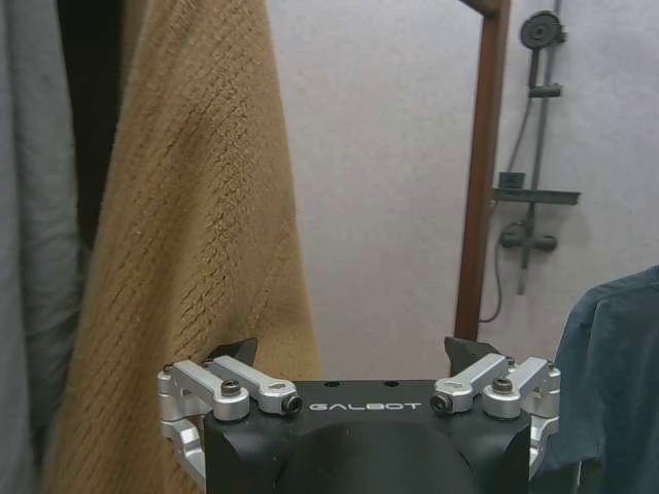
### I need to know: is the point at (368, 40) over 3m from the camera? Write 1 for yes and 0 for no.
0

### Estimate how far from the lens the point at (518, 300) is. Report lengths in m. Leave out the unit.
1.55

### Which has the lower depth value, the point at (418, 98) or the point at (640, 152)?
point at (640, 152)

### How far from the point at (419, 220) is the point at (518, 300), in m? Leave out the unit.
0.48

